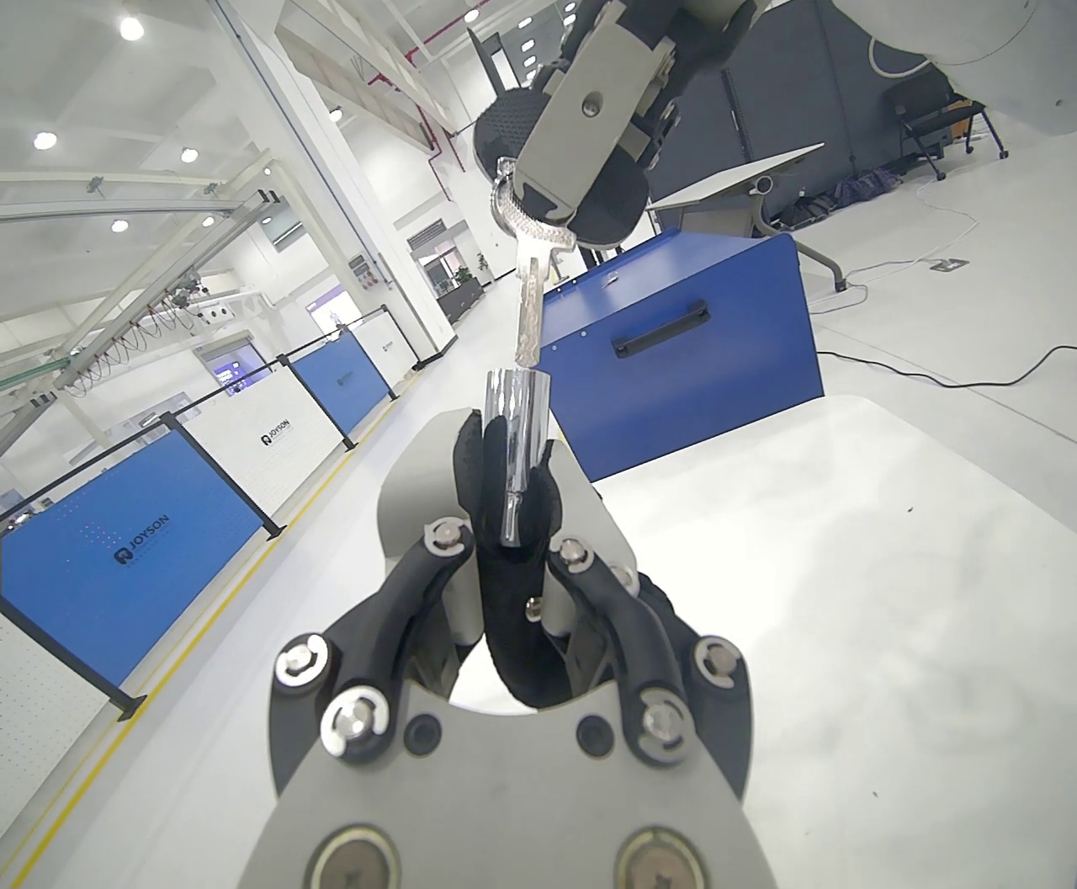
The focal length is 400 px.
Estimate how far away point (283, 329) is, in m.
5.78
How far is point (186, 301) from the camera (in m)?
4.88
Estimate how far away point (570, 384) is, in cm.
65.5
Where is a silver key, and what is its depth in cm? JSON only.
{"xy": [532, 286], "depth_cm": 12.6}
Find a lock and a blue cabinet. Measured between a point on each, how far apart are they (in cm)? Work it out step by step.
Lock: at (518, 438), depth ~ 11.1 cm
Blue cabinet: at (674, 344), depth ~ 60.2 cm
Gap across the image ~ 28.6 cm
Depth gap = 60.2 - 11.1 = 49.1 cm
Distance = sqrt(gap across the image**2 + depth gap**2) = sqrt(28.6**2 + 49.1**2) = 56.8 cm
